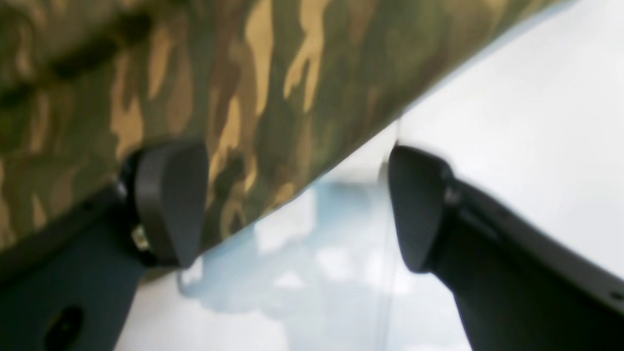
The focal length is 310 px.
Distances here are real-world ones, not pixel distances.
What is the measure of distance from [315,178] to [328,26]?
7.1 cm

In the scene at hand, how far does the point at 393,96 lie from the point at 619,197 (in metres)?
0.11

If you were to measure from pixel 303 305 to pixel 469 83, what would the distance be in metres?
0.14

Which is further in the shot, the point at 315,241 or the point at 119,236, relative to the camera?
the point at 315,241

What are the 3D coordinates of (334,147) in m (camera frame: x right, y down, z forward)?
(0.011, -0.013, 0.151)

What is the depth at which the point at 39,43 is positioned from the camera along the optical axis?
14.7 centimetres

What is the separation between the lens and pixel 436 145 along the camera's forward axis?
0.15 m

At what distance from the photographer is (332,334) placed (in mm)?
164

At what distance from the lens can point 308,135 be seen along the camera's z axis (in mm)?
151

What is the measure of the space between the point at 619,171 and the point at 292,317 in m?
0.17

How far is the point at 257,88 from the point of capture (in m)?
0.15

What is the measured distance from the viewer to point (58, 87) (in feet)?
0.47

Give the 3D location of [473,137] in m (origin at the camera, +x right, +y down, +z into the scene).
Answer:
(0.073, -0.017, 0.145)

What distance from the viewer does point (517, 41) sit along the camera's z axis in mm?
139

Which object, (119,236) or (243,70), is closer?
(119,236)

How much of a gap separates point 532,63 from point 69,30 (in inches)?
8.51

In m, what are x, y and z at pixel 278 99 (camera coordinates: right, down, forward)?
(-0.017, -0.037, 0.152)

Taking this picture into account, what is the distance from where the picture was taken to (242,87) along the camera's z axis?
0.502 feet

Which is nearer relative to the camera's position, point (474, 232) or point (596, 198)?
point (474, 232)

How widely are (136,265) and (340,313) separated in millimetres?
117

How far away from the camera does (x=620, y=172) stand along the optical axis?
0.453 feet
